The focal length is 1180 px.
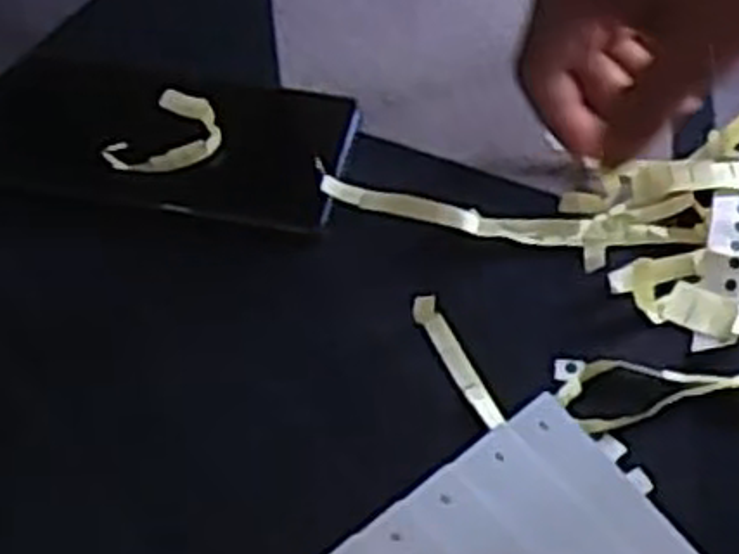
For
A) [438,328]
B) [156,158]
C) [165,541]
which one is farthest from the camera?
[156,158]

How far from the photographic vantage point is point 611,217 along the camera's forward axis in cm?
49.1

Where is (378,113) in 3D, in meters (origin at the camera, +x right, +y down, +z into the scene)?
(0.004, -0.076, 0.545)

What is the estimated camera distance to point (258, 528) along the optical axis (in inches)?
17.19

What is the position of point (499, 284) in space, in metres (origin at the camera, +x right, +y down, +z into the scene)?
(0.054, 0.003, 0.489)

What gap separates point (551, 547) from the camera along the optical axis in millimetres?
424

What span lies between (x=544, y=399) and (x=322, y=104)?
0.18 metres

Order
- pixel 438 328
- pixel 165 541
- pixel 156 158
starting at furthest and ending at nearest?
pixel 156 158, pixel 438 328, pixel 165 541

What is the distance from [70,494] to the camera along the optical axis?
444mm

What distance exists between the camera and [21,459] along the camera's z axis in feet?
1.48

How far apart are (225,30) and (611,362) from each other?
10.03 inches

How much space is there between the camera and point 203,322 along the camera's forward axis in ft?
1.60

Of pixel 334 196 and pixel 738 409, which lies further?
pixel 334 196

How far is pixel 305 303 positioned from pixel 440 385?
69mm

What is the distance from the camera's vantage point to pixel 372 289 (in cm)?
49.4

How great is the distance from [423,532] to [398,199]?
150 millimetres

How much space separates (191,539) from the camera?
434 mm

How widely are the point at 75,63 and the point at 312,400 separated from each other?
216 mm

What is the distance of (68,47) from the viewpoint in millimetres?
578

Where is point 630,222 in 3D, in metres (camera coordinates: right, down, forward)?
(0.109, -0.023, 0.489)

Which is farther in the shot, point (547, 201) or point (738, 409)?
point (547, 201)

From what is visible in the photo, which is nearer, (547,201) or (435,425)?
(435,425)

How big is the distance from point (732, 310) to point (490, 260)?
0.10 meters
